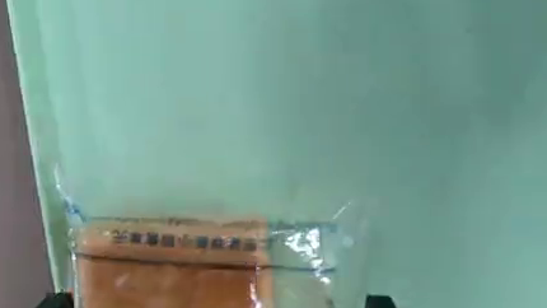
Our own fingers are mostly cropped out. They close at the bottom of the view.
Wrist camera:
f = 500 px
Determine whether the tray at 295,21 is within 5 centimetres of the end-effector fingertips. Answer yes or no.
No.
